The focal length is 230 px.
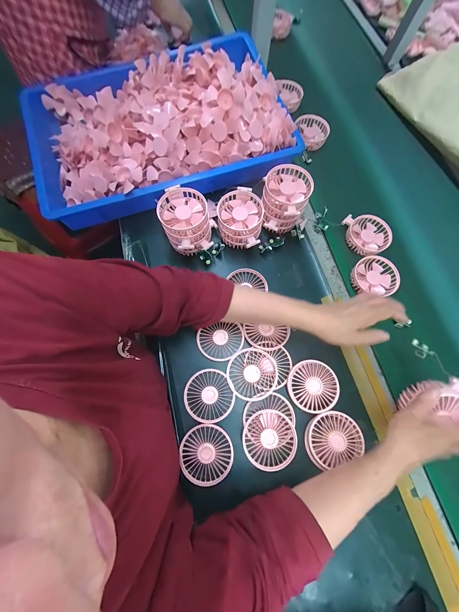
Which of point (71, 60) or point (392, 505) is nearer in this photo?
point (392, 505)

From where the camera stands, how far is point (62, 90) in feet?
1.877

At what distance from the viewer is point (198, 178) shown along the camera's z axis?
1.551 ft

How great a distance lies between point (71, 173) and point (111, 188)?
0.128m

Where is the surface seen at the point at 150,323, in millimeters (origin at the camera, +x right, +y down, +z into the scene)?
(-113, 25, 332)

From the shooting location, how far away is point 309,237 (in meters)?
0.512

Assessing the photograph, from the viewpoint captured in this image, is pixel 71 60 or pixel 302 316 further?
pixel 71 60

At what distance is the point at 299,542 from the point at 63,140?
2.883 feet

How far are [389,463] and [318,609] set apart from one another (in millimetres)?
251

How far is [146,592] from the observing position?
0.616ft

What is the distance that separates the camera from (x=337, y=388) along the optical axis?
16.05 inches

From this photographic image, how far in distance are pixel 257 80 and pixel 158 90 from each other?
21.2 cm

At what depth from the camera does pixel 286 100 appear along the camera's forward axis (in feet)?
2.064

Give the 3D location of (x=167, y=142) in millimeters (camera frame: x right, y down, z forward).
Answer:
(-125, -329, 467)

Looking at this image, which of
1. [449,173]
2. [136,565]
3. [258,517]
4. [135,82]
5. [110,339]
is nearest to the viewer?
[136,565]

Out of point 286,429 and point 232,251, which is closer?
point 286,429

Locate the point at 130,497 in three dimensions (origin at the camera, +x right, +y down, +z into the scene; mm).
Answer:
(-90, 175, 213)

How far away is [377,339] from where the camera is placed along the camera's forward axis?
1.145 feet

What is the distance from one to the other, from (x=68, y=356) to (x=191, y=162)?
452mm

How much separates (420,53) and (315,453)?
1171mm

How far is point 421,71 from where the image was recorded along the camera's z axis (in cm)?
65.3

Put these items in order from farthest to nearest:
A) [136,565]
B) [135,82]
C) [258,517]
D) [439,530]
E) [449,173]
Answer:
[449,173] > [135,82] > [439,530] > [258,517] > [136,565]

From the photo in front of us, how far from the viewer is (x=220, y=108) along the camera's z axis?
1.466 ft
